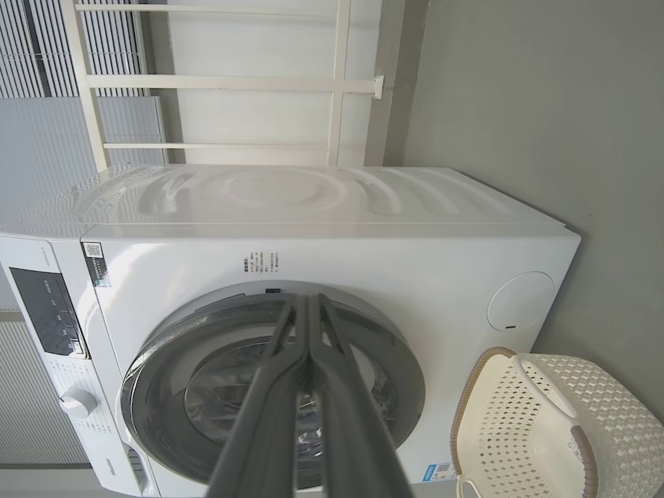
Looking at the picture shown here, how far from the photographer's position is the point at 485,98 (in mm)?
735

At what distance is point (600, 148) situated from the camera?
48.4 cm

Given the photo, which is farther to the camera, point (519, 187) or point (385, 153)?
point (385, 153)

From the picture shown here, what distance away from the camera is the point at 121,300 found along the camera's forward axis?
41.7 centimetres

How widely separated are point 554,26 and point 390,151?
0.607 metres

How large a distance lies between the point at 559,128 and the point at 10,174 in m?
1.560

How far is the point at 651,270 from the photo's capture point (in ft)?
1.392

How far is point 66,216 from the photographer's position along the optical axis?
0.413m

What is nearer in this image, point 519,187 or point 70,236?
point 70,236

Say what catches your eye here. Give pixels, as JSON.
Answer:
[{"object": "white railing", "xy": [243, 81]}]

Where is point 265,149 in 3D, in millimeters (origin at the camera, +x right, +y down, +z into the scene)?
(-221, -335, 1121)

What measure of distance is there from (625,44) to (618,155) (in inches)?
5.36

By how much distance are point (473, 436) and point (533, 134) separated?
20.27 inches

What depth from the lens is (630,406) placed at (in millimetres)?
380

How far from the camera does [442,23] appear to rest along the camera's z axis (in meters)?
0.915

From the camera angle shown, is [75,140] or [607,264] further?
[75,140]

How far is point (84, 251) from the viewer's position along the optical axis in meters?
0.379

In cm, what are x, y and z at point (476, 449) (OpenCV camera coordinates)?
(23.4, 32.6, 56.9)
